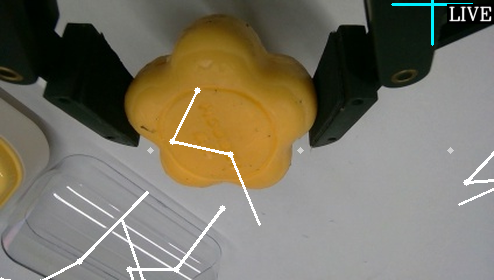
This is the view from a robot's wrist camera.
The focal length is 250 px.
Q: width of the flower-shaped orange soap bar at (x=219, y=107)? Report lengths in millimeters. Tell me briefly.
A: Around 54 mm across.
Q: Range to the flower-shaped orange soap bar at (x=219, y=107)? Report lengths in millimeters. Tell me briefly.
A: 69 mm.
